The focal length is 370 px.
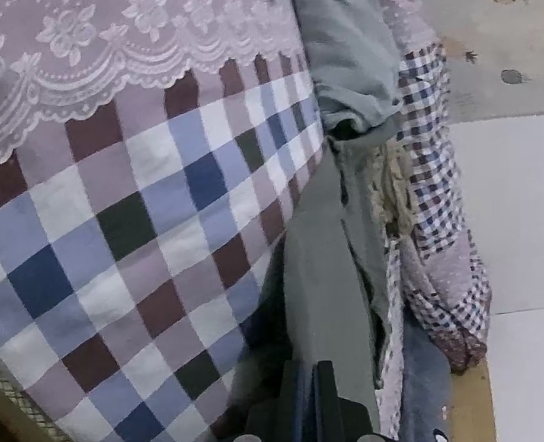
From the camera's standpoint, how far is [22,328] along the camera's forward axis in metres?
0.128

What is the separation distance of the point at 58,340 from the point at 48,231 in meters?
0.050

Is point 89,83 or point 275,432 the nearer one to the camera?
point 275,432

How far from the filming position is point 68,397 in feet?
0.469

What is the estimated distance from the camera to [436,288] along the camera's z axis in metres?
1.173

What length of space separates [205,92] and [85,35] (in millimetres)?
77

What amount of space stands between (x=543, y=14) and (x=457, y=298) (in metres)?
1.246

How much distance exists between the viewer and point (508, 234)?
4.877 feet

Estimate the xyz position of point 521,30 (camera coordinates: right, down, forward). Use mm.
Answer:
(957, -824, 1065)

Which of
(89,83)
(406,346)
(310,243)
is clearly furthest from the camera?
(406,346)

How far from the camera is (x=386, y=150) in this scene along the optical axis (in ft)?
2.661

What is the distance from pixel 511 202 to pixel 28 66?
1759 mm

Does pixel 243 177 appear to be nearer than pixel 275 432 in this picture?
No

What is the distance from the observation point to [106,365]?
159mm

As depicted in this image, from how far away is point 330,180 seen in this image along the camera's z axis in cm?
36.2

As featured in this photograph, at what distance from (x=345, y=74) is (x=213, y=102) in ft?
0.959

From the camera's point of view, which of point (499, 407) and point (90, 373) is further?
point (499, 407)

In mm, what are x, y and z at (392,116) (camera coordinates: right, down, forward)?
(184, -169, 534)

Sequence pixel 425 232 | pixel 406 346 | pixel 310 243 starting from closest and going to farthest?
pixel 310 243 < pixel 425 232 < pixel 406 346

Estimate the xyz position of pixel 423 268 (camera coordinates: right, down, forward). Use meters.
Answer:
(0.510, 0.152, 1.148)

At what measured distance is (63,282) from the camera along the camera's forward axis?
14.2 cm

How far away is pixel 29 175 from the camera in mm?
126

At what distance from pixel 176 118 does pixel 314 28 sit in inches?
13.60
